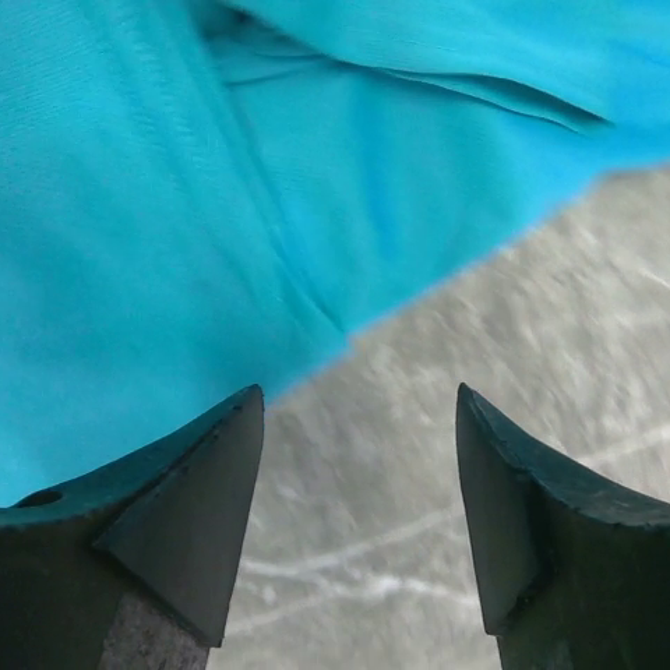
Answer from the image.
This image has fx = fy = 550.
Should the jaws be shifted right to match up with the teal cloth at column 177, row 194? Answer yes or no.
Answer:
No.
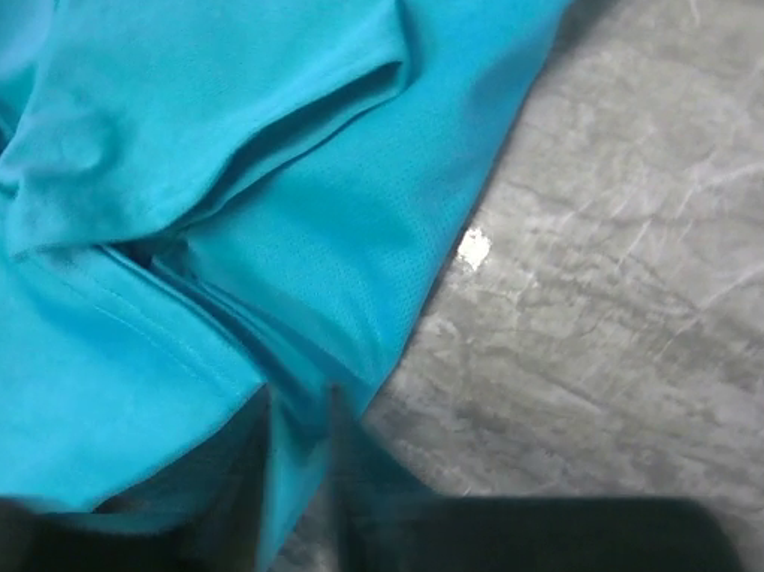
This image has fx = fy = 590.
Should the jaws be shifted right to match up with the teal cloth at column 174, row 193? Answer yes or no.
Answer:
No.
